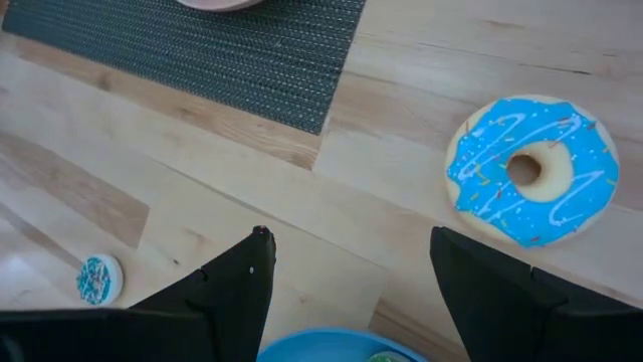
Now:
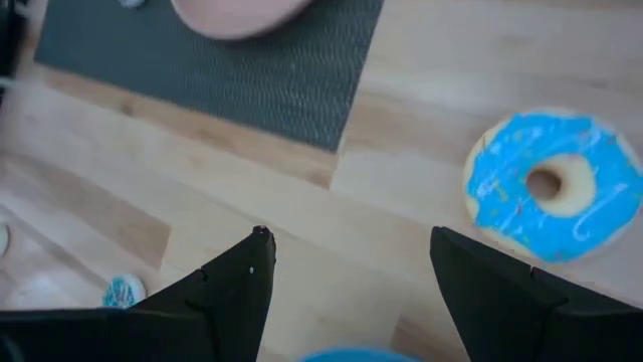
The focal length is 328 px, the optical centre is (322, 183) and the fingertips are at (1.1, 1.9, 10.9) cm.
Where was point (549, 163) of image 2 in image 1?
[529, 148]
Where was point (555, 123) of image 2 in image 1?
[538, 109]
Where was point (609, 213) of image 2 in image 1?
[585, 199]
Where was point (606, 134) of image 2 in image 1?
[586, 120]
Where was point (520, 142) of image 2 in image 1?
[503, 127]
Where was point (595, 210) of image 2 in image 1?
[571, 196]
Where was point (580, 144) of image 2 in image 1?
[560, 130]
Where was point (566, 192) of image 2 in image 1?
[545, 177]
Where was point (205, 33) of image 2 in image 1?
[187, 3]
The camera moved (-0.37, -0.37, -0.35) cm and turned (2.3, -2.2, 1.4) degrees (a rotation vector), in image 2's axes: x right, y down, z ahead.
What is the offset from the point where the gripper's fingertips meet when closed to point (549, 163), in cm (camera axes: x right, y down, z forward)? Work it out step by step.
Match in image 1: (529, 148)
Lens distortion: small
Corrected for the turn = (529, 148) rotated by (-2.3, 2.2, -1.4) degrees = (545, 155)
Parallax in y = 155 - 163 = -8 px, too small to triangulate
Estimated depth ≈ 17.4 cm
Right of the camera ≈ 12.2 cm
Down from the camera ≈ -1.1 cm
From the fingertips = (right, down, depth) - fingertips = (12.2, -1.1, 17.4) - (1.1, 1.9, 10.9) = (11.1, -3.0, 6.5) cm
Between the fingers? no
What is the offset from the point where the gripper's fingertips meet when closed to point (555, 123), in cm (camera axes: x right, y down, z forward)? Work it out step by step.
Match in image 1: (538, 109)
Lens distortion: small
Corrected for the turn = (538, 109) rotated by (-2.3, 2.2, -1.4) degrees = (553, 115)
Parallax in y = 115 - 123 = -8 px, too small to triangulate
Estimated depth ≈ 17.0 cm
Right of the camera = (x - centre x) × depth / focal length = (555 - 322) × 17.0 / 328 = 12.1 cm
Down from the camera = (y - centre y) × depth / focal length = (123 - 183) × 17.0 / 328 = -3.1 cm
From the fingertips = (right, down, depth) - fingertips = (12.1, -3.1, 17.0) - (1.1, 1.9, 10.9) = (11.0, -5.0, 6.1) cm
Between the fingers? no
